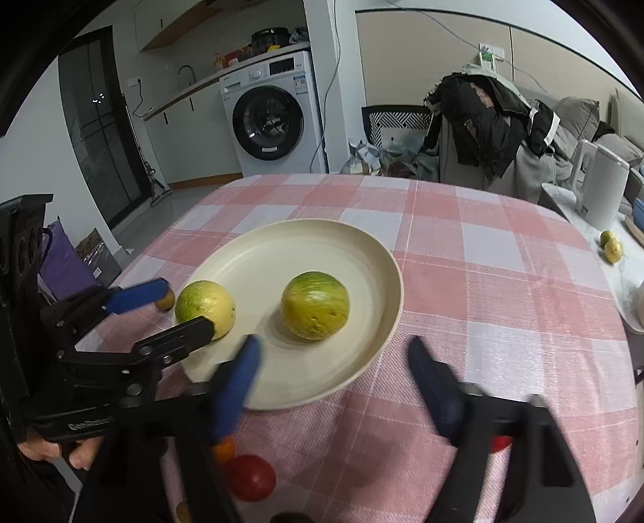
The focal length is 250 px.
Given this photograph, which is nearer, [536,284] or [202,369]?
[202,369]

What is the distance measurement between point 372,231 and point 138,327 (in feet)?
0.965

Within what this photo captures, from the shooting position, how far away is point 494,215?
0.279 meters

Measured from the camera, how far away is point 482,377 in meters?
0.143

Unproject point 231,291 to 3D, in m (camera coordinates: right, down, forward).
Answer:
(-0.099, 0.011, 0.228)

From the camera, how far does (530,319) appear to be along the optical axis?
0.543 ft

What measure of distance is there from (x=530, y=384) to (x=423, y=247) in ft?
0.564

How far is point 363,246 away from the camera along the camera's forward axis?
8.98 inches

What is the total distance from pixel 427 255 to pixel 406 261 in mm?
25

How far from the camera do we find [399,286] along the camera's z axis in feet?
0.580

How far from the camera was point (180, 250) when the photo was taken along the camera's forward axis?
1.015 ft

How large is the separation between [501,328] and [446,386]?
134mm

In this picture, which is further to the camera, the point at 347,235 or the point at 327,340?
the point at 347,235

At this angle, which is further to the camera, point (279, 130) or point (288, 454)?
point (279, 130)

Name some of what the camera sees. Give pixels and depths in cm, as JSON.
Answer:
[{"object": "cream plate", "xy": [282, 249], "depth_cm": 25.8}, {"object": "red tomato", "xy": [249, 477], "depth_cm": 9.6}]

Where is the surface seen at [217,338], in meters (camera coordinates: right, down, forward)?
(-0.098, 0.050, 0.190)

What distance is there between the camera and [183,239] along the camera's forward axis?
0.328 meters

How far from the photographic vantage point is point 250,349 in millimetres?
98
